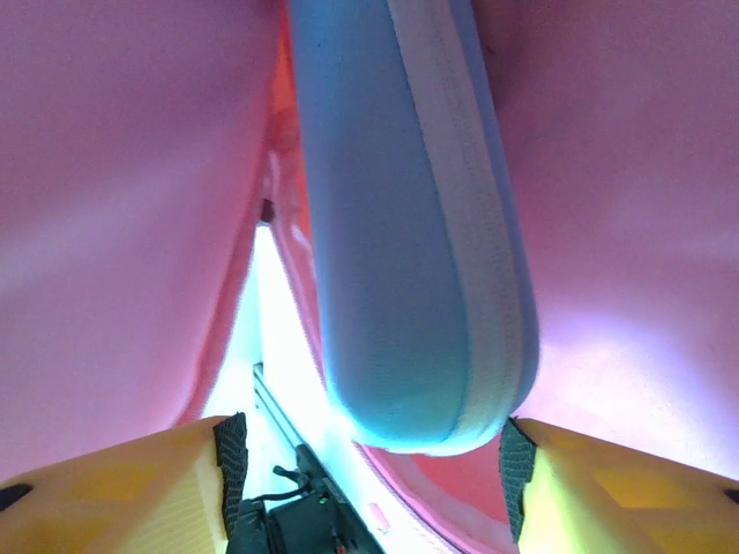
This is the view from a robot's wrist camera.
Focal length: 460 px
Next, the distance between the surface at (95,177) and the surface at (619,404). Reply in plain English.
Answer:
Roughly 22.2 cm in a straight line.
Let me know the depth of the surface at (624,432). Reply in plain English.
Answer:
Depth: 17.5 cm.
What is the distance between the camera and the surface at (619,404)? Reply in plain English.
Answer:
Around 17.5 cm.
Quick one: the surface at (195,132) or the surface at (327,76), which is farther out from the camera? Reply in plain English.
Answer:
It would be the surface at (195,132).
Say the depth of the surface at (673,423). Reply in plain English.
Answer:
I'd estimate 15.8 cm.
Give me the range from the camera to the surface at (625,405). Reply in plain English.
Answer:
Roughly 17.3 cm.
